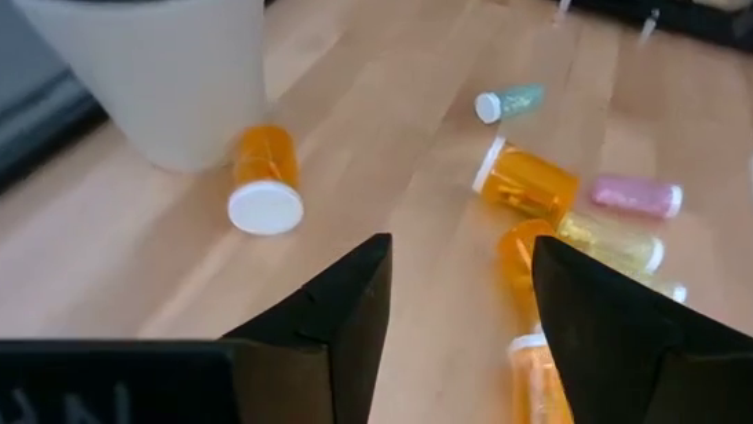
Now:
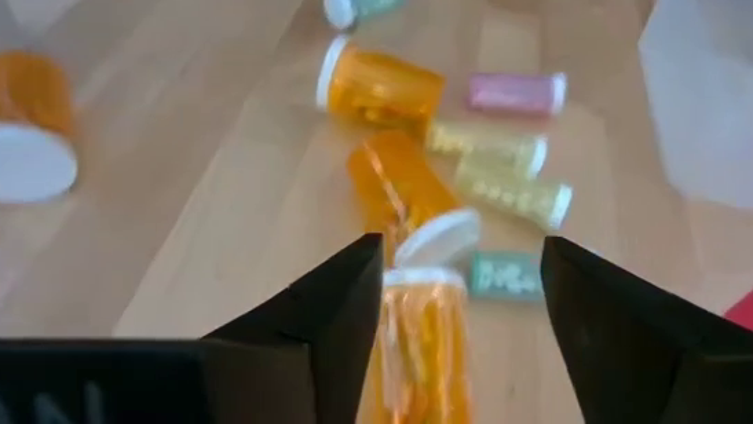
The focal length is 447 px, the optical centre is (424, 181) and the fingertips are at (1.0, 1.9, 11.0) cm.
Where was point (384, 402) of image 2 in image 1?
out of view
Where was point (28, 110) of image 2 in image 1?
[281, 170]
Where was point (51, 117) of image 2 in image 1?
[289, 175]
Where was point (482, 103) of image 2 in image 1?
[605, 201]
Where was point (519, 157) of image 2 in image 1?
[639, 254]
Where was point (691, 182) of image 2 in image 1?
out of view
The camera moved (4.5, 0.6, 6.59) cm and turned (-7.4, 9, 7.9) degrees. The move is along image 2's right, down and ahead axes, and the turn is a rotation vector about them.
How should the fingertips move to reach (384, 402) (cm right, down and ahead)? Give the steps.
In image 1: out of view, so can't triangulate
Depth ≈ 16.7 cm
Right of the camera = (x − centre x) × depth ÷ focal length = (384 − 424) × 16.7 ÷ 447 = -1.5 cm
Down from the camera = (y − centre y) × depth ÷ focal length = (402 − 181) × 16.7 ÷ 447 = 8.3 cm
Offset = (right, down, depth) − fingertips = (-1.5, 8.3, 16.7) − (1.0, 1.9, 11.0) = (-2.5, 6.4, 5.7) cm
Is that point where the fingertips would close? no
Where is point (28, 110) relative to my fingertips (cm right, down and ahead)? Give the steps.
In image 1: (281, 170)
Lens distortion: small
Without the rotation = (281, 170) rotated by (7.4, -9, -7.9) degrees = (193, 136)
Parallax in x = 193 − 28 = 165 px
Pixels from centre = 193 − 424 = -231 px
Depth = (focal length × move right − pixels from centre × move ahead) ÷ parallax = (447 × 4.5 − (-231) × 6.59) ÷ 165 = (2011.5 − (-1522.29)) ÷ 165 = 3533.79 ÷ 165 = 21.4 cm
Right of the camera ≈ -19.2 cm
Down from the camera ≈ -3.4 cm
Offset = (right, down, depth) − fingertips = (-19.2, -3.4, 21.4) − (1.0, 1.9, 11.0) = (-20.2, -5.3, 10.4) cm
Is that point where the fingertips would close? no
